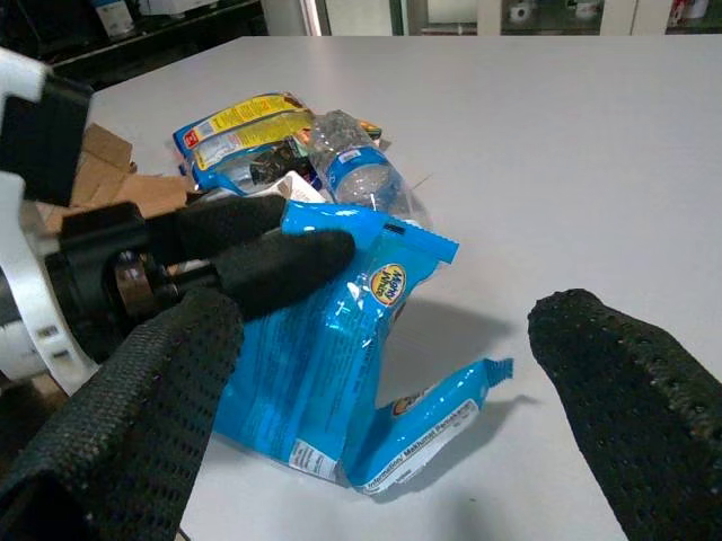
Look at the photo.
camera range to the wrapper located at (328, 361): 191 mm
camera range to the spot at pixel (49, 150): 147 mm
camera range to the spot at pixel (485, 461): 183 mm
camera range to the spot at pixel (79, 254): 150 mm
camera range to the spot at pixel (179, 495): 71 mm
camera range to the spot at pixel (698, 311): 223 mm
